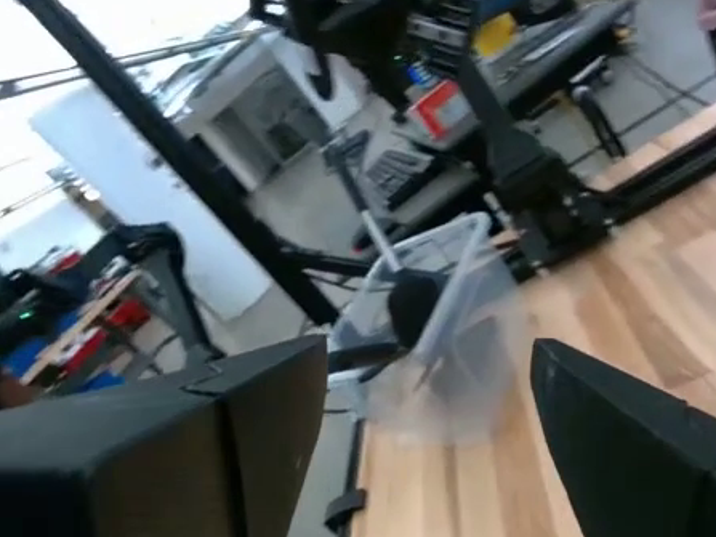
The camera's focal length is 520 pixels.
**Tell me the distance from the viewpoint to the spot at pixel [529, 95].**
~97.7 cm

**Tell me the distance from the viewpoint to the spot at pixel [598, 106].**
~140.0 cm

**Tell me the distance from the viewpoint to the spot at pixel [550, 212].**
~69.9 cm

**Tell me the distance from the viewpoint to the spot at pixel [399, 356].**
~48.4 cm

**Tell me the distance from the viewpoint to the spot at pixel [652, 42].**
~336.0 cm

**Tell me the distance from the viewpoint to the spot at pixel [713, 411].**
~40.4 cm

